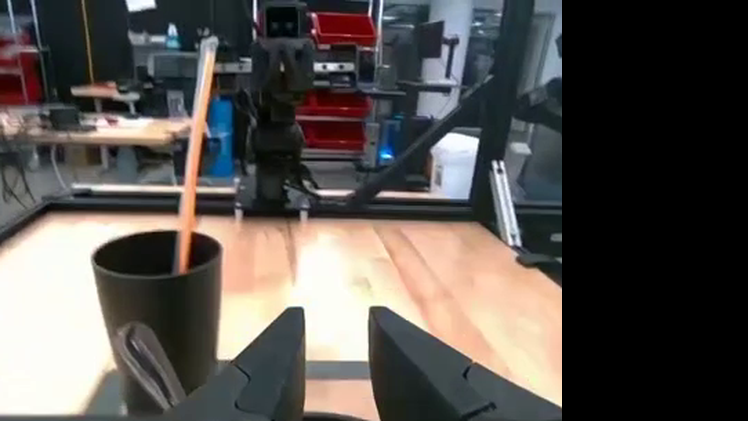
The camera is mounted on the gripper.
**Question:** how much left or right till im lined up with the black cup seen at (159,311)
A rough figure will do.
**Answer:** left: 0.09 m

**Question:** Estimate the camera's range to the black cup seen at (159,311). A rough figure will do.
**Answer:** approx. 0.25 m

